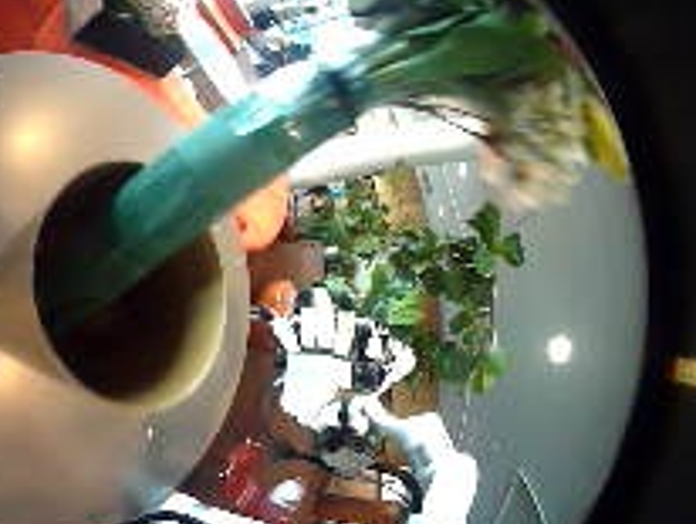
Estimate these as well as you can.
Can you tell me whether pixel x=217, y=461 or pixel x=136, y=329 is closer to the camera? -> Pixel x=136, y=329
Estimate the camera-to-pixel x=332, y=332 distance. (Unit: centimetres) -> ~35.3 cm
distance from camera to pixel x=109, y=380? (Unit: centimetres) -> ~6.7 cm
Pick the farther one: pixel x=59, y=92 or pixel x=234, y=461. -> Pixel x=234, y=461
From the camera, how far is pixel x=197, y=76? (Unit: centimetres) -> ~200.1 cm
